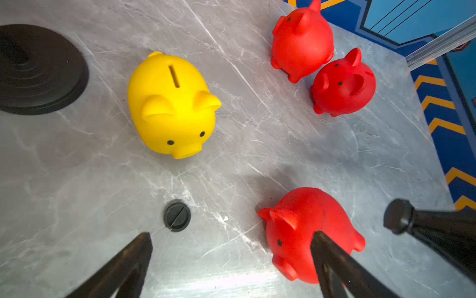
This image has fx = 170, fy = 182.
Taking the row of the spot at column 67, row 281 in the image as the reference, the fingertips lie above it.
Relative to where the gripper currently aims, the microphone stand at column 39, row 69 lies 238 millimetres to the left and 75 millimetres up.
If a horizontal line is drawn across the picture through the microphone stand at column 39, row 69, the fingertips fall below it.
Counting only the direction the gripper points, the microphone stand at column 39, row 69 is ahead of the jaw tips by 160 millimetres.
